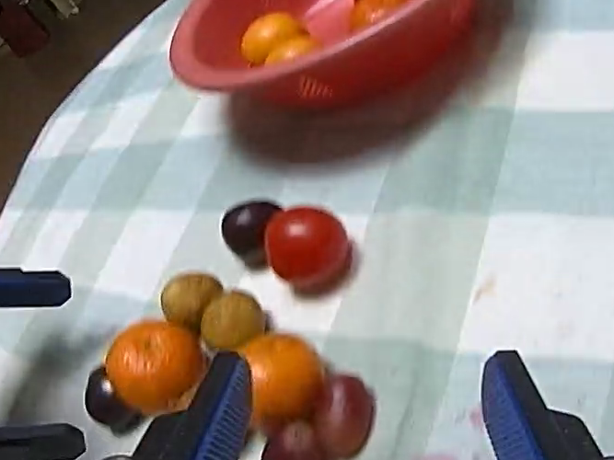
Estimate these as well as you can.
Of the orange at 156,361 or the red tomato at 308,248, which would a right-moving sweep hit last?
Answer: the red tomato
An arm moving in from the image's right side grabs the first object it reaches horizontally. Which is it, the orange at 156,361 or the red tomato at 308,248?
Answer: the red tomato
